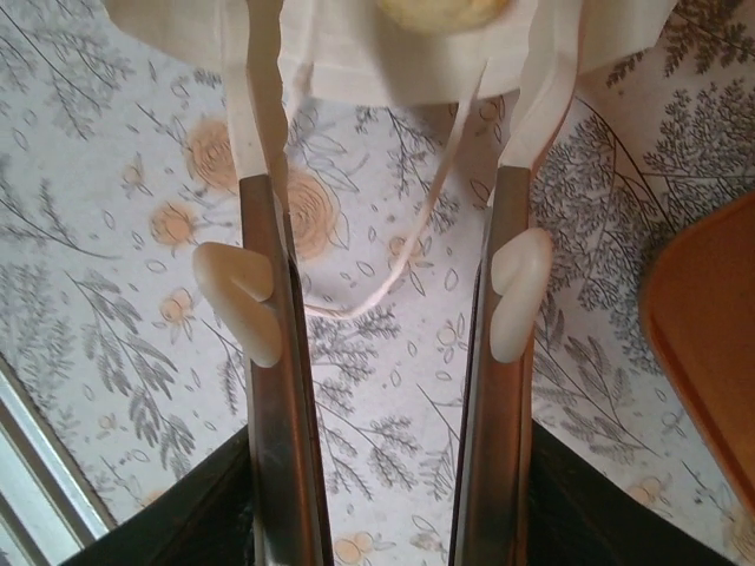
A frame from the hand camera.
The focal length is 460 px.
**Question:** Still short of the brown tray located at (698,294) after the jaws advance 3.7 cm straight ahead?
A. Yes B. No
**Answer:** A. Yes

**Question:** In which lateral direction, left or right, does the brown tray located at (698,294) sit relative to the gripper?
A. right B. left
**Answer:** A. right

